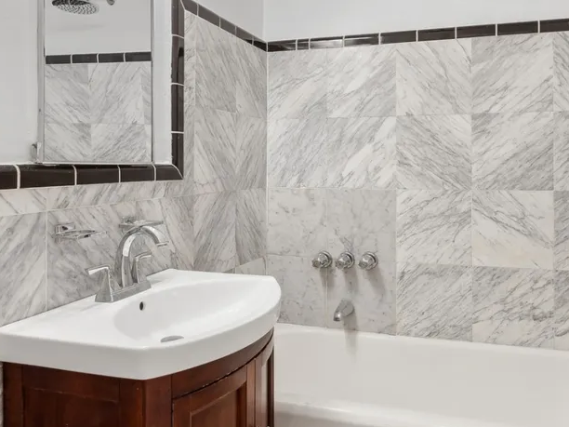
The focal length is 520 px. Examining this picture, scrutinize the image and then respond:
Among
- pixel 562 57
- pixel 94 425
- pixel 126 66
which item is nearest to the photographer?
pixel 94 425

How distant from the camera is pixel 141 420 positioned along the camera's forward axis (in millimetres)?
1111

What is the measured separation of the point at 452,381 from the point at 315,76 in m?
1.55

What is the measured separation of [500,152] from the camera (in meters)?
2.17

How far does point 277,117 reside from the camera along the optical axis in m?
2.60

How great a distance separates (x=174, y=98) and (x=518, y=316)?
1.71m

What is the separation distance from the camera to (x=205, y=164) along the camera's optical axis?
2128 millimetres

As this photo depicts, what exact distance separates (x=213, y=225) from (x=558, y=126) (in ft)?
4.99

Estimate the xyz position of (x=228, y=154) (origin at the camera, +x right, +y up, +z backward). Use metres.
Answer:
(-0.24, 0.27, -2.29)

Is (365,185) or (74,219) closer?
(74,219)

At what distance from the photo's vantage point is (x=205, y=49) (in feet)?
6.81

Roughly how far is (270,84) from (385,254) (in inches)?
40.6

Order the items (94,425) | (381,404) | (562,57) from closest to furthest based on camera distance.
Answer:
1. (94,425)
2. (562,57)
3. (381,404)

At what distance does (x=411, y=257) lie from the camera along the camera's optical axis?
7.82 ft

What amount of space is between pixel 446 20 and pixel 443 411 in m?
1.75

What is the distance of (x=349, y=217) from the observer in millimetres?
2486

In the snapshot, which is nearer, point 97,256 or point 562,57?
point 97,256

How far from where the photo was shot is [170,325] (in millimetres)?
1571

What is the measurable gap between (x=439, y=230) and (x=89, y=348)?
1632 mm

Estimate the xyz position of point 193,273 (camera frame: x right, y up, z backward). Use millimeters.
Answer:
(-291, -190, -1779)

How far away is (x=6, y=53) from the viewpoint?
1.28 m

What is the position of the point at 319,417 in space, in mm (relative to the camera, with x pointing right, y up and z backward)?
(121, -642, -1706)

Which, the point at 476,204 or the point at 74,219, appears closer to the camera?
the point at 74,219
